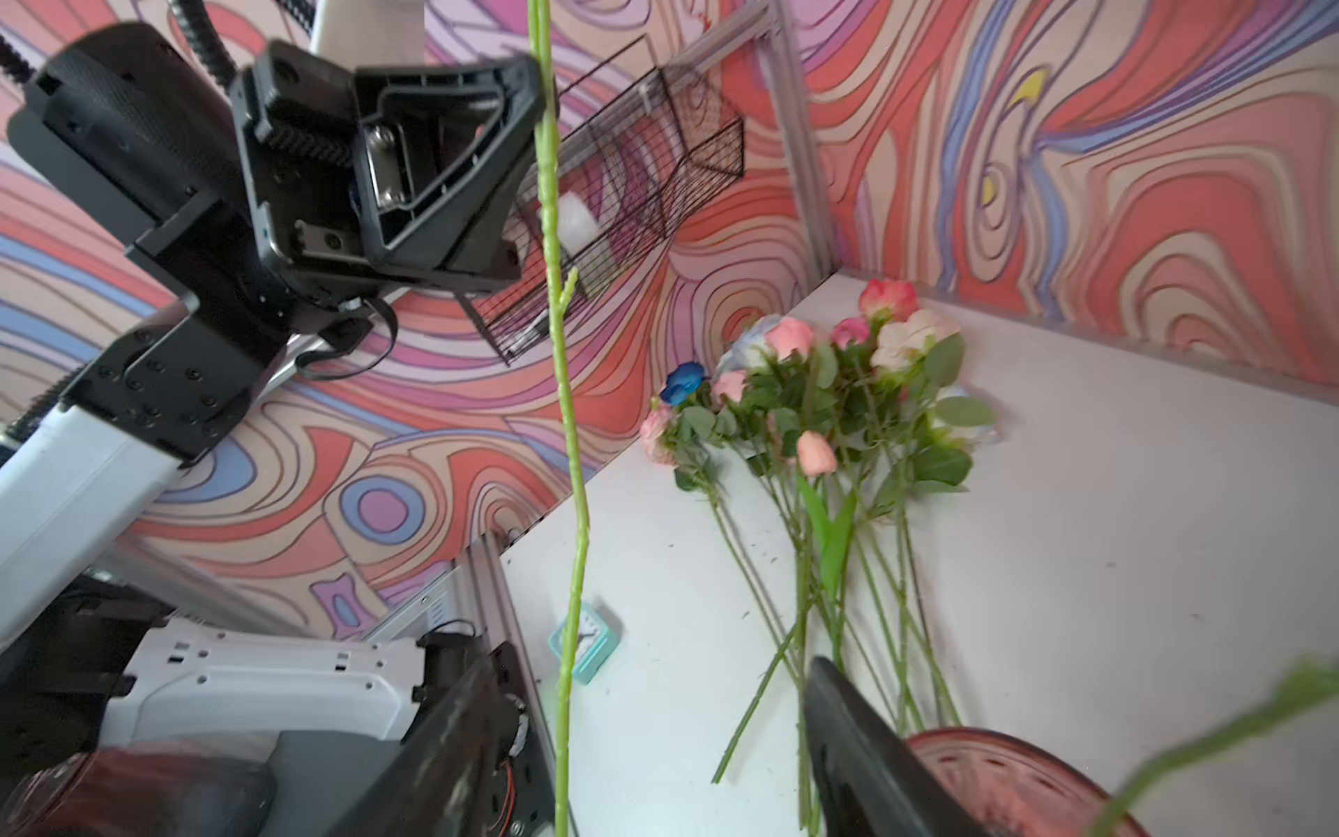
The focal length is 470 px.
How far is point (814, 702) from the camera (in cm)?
8.7
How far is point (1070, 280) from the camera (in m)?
0.533
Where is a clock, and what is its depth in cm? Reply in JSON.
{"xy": [597, 640], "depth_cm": 51.5}
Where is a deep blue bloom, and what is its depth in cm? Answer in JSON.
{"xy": [685, 379], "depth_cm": 62.9}
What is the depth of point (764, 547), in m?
0.525
